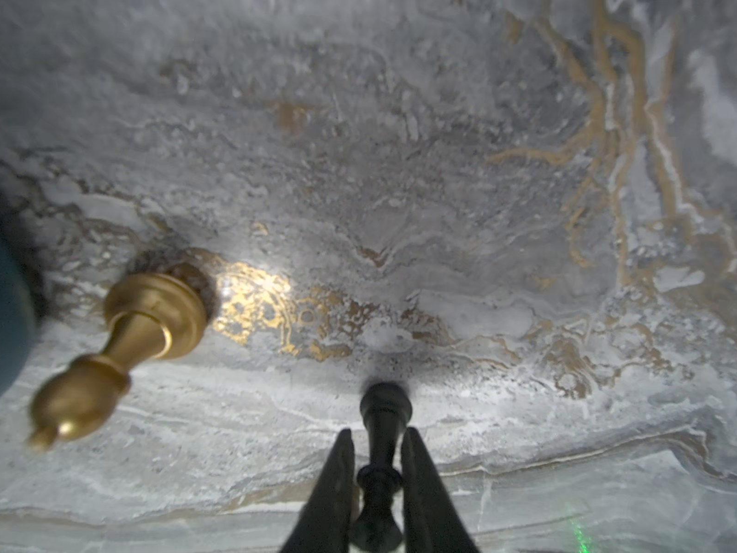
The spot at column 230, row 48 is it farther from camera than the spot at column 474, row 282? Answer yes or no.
no
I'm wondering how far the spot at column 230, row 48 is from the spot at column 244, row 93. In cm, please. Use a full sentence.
The 3D distance between the spot at column 244, row 93 and the spot at column 230, row 48 comes to 0.8 centimetres.
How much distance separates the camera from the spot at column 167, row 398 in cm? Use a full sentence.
From where the picture was taken, the spot at column 167, row 398 is about 11.0 centimetres away.
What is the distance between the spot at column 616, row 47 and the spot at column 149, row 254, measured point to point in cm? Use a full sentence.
A straight line from the spot at column 616, row 47 to the spot at column 149, row 254 would be 12.6 centimetres long.
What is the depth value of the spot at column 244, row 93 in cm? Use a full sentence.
The spot at column 244, row 93 has a depth from the camera of 7.1 centimetres.
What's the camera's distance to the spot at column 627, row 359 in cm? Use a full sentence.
Along the camera's viewing axis, the spot at column 627, row 359 is 10.7 centimetres out.
